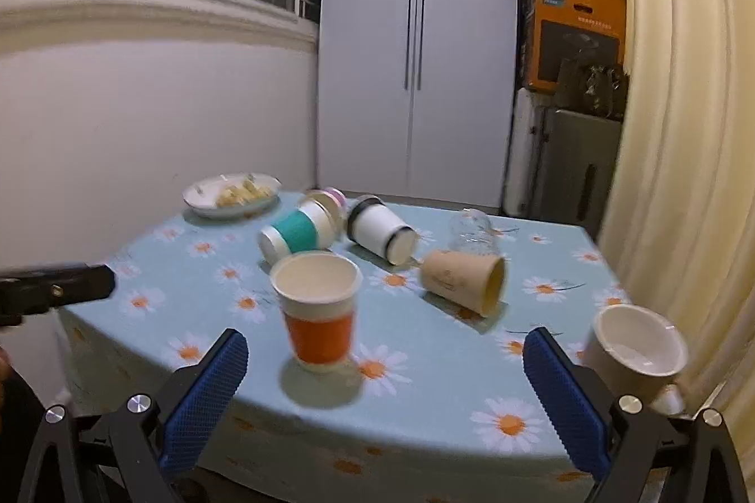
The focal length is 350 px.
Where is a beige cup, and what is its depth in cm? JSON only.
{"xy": [637, 352], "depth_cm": 26.7}
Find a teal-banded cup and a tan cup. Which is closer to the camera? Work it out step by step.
Teal-banded cup: at (307, 228), depth ~ 45.1 cm
Tan cup: at (466, 279), depth ~ 35.6 cm
Comparison: 35.6 < 45.1
Answer: tan cup
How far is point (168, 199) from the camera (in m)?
0.874
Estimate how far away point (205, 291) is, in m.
0.391
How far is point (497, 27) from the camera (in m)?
1.373
